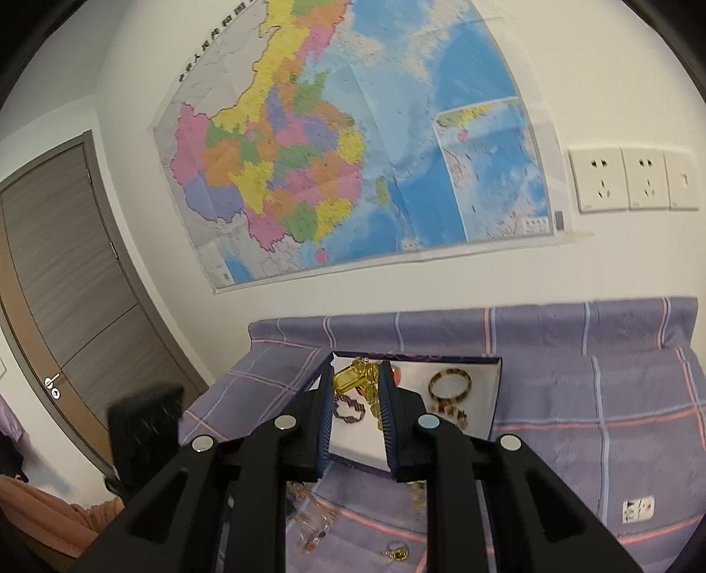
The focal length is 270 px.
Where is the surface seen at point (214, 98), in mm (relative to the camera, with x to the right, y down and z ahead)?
(-311, -459, 409)

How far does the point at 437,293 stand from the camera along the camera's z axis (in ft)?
1.44

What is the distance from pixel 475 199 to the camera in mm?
327

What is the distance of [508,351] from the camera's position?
1.194 ft

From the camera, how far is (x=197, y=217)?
664mm

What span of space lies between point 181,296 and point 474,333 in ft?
3.82

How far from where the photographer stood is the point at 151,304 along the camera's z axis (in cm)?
119.0

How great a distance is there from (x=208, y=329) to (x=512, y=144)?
1191 millimetres

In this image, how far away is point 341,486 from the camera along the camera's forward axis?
27.4 centimetres

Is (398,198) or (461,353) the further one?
(461,353)

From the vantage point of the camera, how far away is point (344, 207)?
1.423ft

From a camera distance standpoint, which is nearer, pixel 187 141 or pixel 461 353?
pixel 461 353

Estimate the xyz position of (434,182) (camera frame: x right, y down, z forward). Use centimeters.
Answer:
(11.3, -17.3, 34.2)

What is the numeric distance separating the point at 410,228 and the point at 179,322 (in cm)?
137.2

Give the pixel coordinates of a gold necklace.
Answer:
(368,388)

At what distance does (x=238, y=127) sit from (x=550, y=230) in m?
0.59

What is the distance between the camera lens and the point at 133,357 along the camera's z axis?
42.78 inches

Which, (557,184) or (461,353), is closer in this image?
(557,184)
